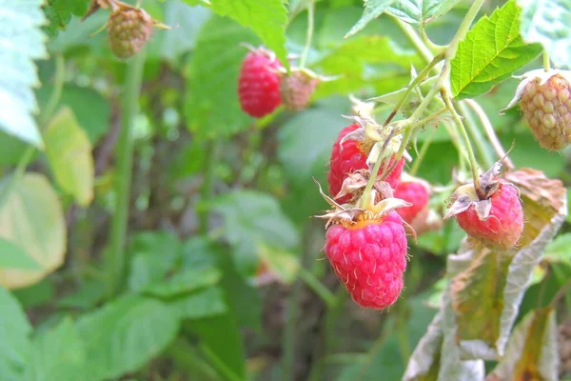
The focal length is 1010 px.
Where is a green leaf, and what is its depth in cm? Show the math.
Location: (217, 80)
Edges: (210, 137), (224, 18)
Span in pixels = √((224 - 210)² + (137 - 18)²) = 120 px
Real span ≈ 4.8 cm
Distance = focal length × real span / span in pixels = 1010 × 4.8 / 120 = 40.4 cm
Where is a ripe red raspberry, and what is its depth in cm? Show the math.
Location: (369, 258)
Edges: (361, 221), (380, 309)
Span in pixels = √((380 - 361)² + (309 - 221)²) = 90 px
Real span ≈ 2.2 cm
Distance = focal length × real span / span in pixels = 1010 × 2.2 / 90 = 24.7 cm
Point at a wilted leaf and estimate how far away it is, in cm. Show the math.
Location: (503, 270)
Edges: (463, 357), (547, 178)
Span in pixels = √((547 - 463)² + (357 - 178)²) = 198 px
Real span ≈ 5.6 cm
Distance = focal length × real span / span in pixels = 1010 × 5.6 / 198 = 28.6 cm
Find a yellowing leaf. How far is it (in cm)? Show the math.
Location: (70, 155)
Edges: (59, 110), (84, 206)
Span in pixels = √((84 - 59)² + (206 - 110)²) = 99 px
Real span ≈ 4.1 cm
Distance = focal length × real span / span in pixels = 1010 × 4.1 / 99 = 41.8 cm
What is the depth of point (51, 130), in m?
0.419
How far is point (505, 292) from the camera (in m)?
0.286
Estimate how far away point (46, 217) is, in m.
0.417
